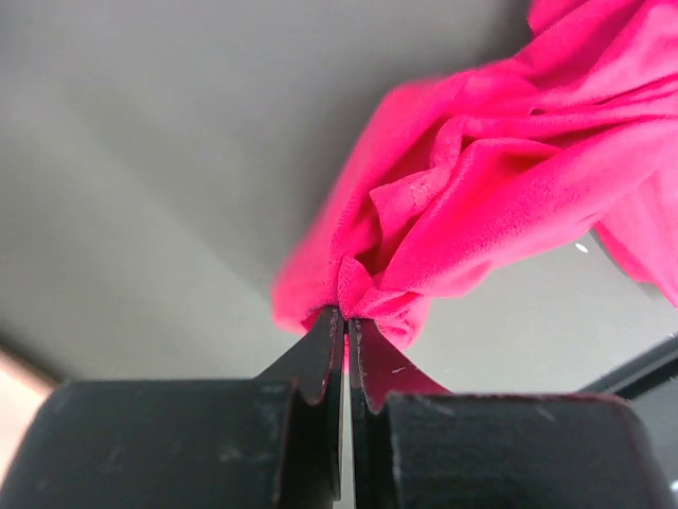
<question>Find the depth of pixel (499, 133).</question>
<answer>~18.9 cm</answer>
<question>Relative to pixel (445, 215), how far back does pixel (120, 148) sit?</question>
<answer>~9.2 cm</answer>
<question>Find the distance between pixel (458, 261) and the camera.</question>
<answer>~16.5 cm</answer>
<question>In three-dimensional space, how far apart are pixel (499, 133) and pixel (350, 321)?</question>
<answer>~12.5 cm</answer>
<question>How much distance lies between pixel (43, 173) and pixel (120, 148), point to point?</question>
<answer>~5.6 cm</answer>
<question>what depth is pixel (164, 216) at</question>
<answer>~28.2 cm</answer>
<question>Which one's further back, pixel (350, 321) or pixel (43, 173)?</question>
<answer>pixel (43, 173)</answer>
